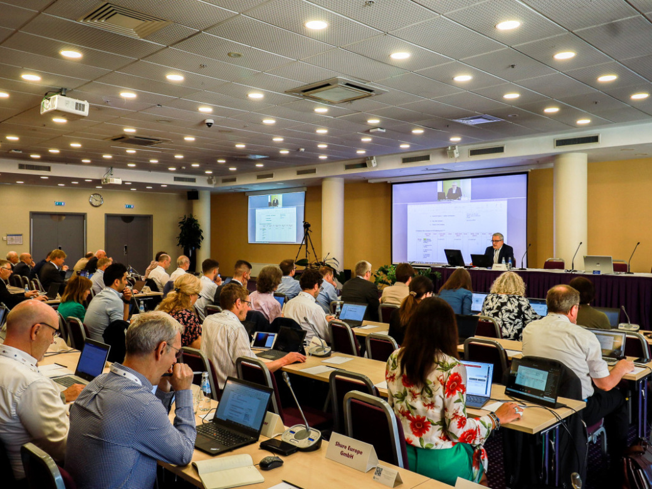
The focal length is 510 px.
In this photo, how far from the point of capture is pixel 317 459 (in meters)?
2.25

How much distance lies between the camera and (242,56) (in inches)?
209

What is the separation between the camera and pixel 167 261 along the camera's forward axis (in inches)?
381

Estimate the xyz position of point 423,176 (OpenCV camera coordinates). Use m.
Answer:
(2.44, -1.71, 12.79)

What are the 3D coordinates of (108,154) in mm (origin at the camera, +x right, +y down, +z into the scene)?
(-4968, -2058, 11631)

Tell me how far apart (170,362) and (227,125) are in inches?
270

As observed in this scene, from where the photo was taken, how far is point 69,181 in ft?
49.3

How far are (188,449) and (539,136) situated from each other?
9214mm

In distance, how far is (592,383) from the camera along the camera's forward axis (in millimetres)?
3727

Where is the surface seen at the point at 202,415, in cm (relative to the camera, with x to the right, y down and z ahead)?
(-68, 94, 278)

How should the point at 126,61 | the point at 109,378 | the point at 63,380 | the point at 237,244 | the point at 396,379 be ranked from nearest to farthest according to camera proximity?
the point at 109,378 < the point at 396,379 < the point at 63,380 < the point at 126,61 < the point at 237,244

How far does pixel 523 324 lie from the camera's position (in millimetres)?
5112

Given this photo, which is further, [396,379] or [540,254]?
[540,254]

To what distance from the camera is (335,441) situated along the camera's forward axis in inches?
89.4

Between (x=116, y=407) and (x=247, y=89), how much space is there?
5252 mm

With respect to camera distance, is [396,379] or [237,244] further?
[237,244]

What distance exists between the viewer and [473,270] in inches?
387

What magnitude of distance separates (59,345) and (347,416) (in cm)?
330

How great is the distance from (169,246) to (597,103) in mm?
15288

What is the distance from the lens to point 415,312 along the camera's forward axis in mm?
2492

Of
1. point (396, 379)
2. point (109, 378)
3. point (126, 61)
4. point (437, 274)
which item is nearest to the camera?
point (109, 378)

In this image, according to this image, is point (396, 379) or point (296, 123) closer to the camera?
point (396, 379)

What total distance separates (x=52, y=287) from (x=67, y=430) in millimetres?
7128
